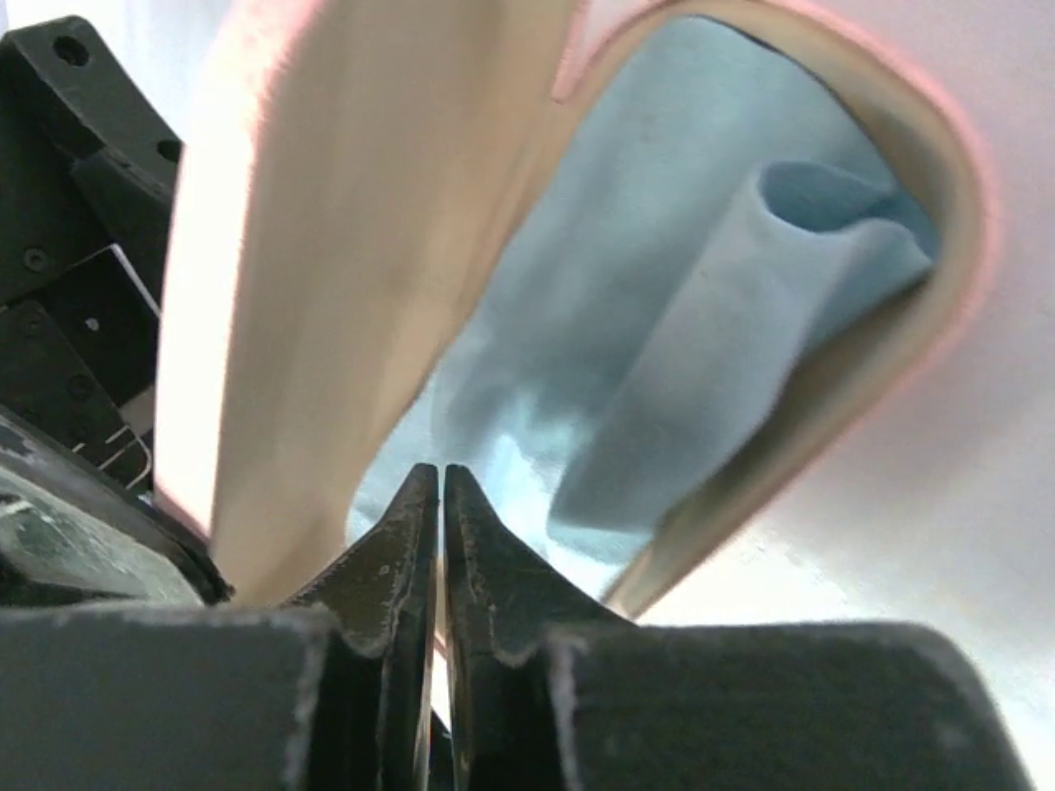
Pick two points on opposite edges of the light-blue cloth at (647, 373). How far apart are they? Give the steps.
Physical span ≈ 5.1 cm
Endpoints: (514, 238), (729, 457)
Span in pixels = sqrt((729 - 514)^2 + (457 - 238)^2) = 307 px
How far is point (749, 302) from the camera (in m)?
0.091
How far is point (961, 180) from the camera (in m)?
0.084
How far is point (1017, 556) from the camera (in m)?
0.093
